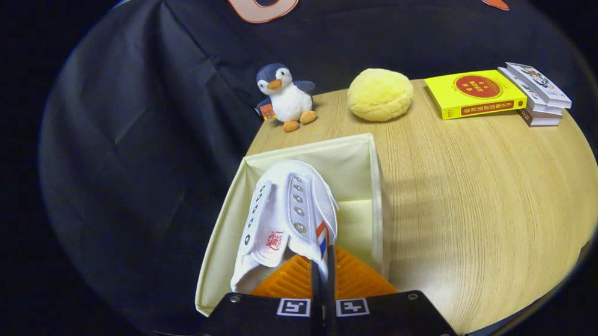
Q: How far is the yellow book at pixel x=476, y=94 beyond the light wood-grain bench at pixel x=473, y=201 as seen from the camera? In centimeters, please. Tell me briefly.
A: Depth difference is 6.5 cm.
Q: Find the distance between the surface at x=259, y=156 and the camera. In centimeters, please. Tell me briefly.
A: About 28.5 cm.
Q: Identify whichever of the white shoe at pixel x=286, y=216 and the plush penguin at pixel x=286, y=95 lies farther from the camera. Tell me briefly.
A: The plush penguin is further away.
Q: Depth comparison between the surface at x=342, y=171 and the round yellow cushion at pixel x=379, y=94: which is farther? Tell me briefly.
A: The round yellow cushion at pixel x=379, y=94 sits farther back.
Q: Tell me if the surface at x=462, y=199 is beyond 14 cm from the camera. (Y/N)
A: Y
